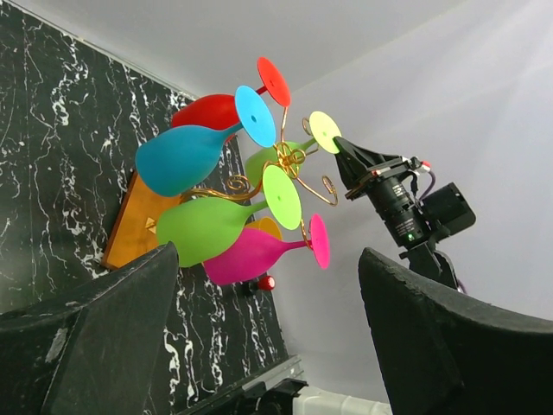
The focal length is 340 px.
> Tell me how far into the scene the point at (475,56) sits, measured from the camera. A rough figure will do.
77 cm.
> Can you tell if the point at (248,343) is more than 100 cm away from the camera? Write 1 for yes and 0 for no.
0
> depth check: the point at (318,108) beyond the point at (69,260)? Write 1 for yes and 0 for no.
1
